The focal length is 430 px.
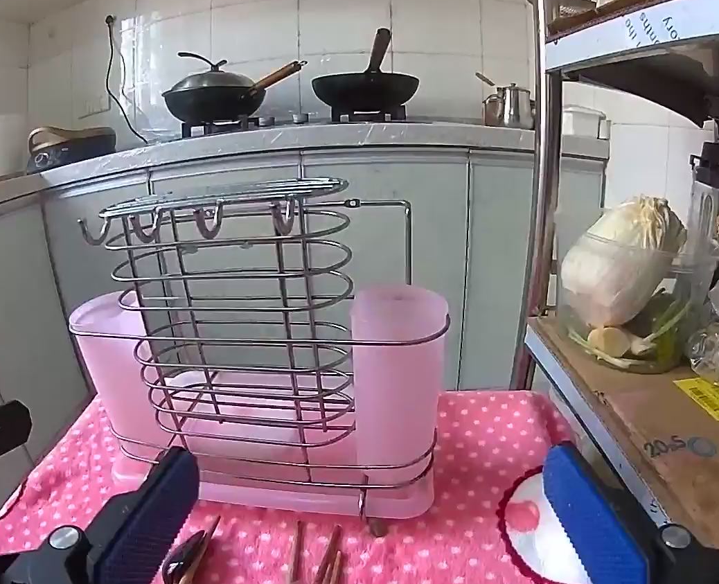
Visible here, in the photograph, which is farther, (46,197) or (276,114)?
(276,114)

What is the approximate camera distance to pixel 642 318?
1.374ft

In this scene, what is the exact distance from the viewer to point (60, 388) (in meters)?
1.05

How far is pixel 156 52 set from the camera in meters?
1.34

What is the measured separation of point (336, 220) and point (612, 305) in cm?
71.8

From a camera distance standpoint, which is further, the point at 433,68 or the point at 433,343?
the point at 433,68

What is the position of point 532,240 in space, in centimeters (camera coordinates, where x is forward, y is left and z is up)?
(56.6, -24.3, 7.6)

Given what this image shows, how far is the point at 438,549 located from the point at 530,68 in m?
1.64

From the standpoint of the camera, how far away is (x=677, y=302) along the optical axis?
1.319 ft

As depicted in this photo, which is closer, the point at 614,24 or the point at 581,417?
the point at 614,24

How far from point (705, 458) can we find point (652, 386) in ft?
0.42

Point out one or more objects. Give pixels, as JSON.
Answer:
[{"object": "wire utensil rack", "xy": [246, 352]}]

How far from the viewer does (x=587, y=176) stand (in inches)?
38.39

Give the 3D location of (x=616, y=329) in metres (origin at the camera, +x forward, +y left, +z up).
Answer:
(0.424, -0.293, -0.038)

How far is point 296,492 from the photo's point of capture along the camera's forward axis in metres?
0.28

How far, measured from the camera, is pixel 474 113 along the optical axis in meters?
1.45

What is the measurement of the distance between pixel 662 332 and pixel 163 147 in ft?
3.51

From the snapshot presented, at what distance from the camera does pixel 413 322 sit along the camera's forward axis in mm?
236
